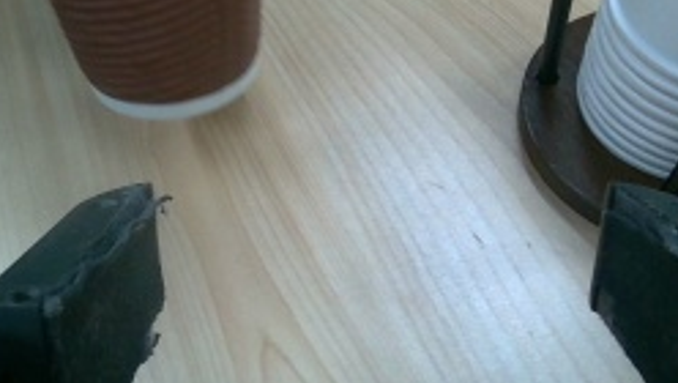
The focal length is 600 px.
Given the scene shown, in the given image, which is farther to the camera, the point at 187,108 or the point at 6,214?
the point at 6,214

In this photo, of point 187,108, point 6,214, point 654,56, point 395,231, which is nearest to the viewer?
point 654,56

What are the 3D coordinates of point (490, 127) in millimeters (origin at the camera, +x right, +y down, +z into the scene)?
(59, -25, 231)

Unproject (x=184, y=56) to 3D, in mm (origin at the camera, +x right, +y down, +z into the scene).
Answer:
(-46, -40, 175)

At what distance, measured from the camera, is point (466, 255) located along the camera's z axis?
0.204 metres

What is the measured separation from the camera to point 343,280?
0.671 ft

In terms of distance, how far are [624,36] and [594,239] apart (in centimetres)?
6.7

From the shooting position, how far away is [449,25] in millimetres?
262

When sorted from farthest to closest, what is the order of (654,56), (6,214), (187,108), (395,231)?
(6,214), (395,231), (187,108), (654,56)

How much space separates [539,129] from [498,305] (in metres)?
0.066

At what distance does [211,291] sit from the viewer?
208 millimetres

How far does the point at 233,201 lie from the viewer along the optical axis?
227mm

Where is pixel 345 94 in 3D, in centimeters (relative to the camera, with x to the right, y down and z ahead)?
(0.3, -4.1, 24.8)

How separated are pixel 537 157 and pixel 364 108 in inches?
2.78

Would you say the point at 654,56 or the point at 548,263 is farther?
the point at 548,263

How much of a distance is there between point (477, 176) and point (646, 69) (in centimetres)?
6.8

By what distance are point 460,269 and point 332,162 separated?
0.064m

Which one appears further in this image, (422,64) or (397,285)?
(422,64)

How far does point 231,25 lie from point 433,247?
0.100m

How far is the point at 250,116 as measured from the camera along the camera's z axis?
24.8cm

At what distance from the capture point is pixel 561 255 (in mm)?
201

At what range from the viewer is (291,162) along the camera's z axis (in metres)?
0.233

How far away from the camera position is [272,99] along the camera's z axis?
251 mm
